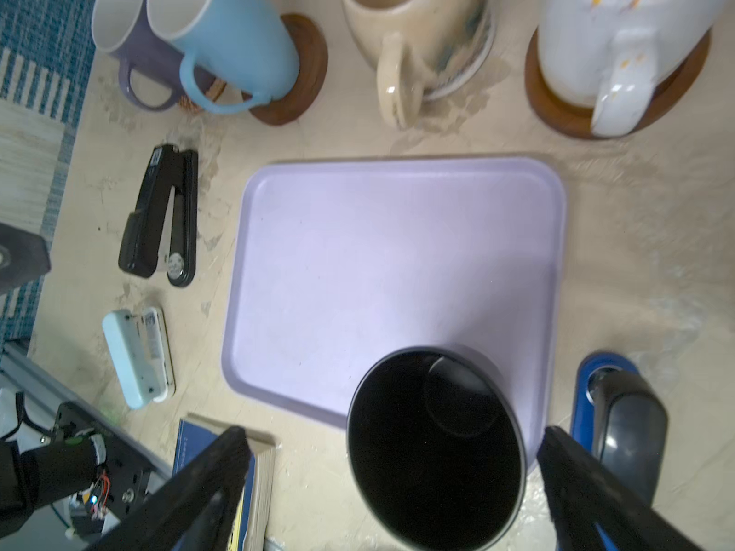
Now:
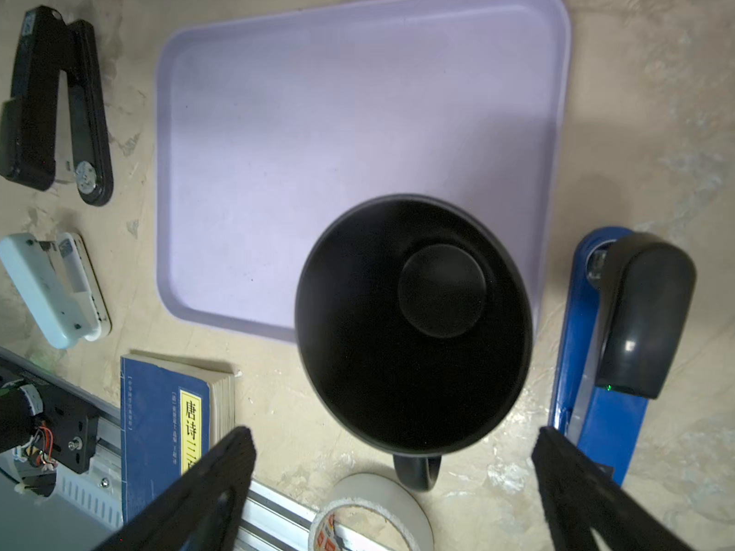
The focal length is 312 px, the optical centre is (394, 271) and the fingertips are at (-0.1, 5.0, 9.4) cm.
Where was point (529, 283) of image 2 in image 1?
[538, 394]
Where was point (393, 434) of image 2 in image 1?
[412, 528]
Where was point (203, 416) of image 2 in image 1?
[247, 485]
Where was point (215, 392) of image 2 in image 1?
[259, 463]
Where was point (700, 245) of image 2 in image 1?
[687, 377]
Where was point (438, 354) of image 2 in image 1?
[455, 449]
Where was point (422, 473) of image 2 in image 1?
out of view
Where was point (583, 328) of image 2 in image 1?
[586, 436]
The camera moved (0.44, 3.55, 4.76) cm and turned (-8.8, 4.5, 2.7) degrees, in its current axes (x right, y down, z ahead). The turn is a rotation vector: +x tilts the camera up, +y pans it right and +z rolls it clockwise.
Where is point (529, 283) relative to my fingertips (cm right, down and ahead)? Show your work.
Match in image 1: (538, 394)
Lens distortion: small, but non-square pixels can throw off triangulation
Estimated depth: about 18.9 cm
Right of the camera = (x - centre x) * depth / focal length = (529 - 394) * 18.9 / 312 = 8.2 cm
Down from the camera = (y - centre y) * depth / focal length = (283 - 271) * 18.9 / 312 = 0.7 cm
From the fingertips = (right, down, depth) - fingertips = (8.2, 0.7, 18.9) - (-0.1, 5.0, 9.4) = (8.3, -4.3, 9.5) cm
Between the fingers? no
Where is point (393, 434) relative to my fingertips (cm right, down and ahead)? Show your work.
Match in image 1: (412, 528)
Lens distortion: small, but non-square pixels can throw off triangulation
Estimated depth: about 12.3 cm
Right of the camera: about 0.0 cm
Down from the camera: about 6.0 cm
From the fingertips = (right, down, depth) - fingertips = (0.0, 6.0, 12.3) - (-0.1, 5.0, 9.4) = (0.1, 1.0, 2.9) cm
Between the fingers? no
